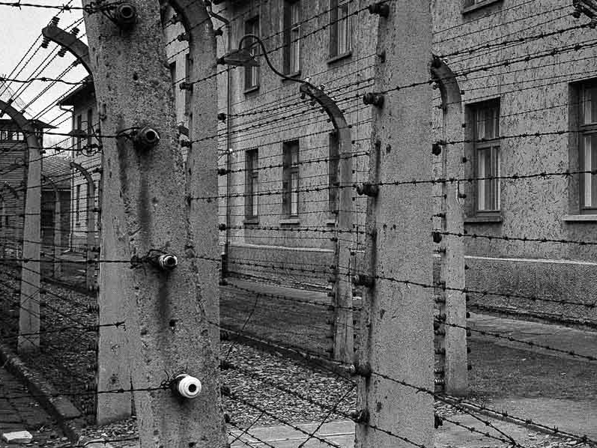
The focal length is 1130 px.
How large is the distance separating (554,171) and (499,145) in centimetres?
144

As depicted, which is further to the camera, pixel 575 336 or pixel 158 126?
pixel 575 336

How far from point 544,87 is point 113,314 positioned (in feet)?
29.0

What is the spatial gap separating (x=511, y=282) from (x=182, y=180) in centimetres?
1201

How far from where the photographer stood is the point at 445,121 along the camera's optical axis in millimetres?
7551

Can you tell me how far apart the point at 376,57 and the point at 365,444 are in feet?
4.66

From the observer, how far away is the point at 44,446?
7481 millimetres

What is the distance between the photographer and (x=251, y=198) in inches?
973

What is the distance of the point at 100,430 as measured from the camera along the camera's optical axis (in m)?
7.60

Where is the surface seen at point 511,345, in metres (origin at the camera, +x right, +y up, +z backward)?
(2.31, -1.32, -12.07)

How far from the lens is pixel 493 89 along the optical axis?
1585 centimetres

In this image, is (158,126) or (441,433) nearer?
(158,126)

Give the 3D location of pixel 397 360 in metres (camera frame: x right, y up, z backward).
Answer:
(0.35, -0.49, -4.02)

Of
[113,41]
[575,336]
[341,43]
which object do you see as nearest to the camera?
[113,41]

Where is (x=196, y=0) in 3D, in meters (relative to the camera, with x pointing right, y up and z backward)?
(-0.50, 1.10, -5.62)

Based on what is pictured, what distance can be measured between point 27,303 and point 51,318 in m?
4.14

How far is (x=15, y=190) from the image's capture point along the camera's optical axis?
46.6 ft

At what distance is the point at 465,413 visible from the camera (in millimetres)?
7407

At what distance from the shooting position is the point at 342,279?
9.89 m

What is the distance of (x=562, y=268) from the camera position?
47.3 feet

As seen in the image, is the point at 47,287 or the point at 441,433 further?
the point at 47,287

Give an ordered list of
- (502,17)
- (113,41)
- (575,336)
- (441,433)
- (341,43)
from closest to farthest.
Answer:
(113,41), (441,433), (575,336), (502,17), (341,43)

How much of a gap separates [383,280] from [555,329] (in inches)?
391
